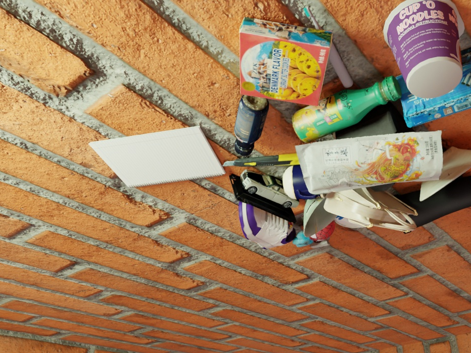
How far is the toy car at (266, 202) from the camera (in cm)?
113.2
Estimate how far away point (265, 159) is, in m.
1.051
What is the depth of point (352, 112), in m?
0.837
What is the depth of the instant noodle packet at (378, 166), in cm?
89.8
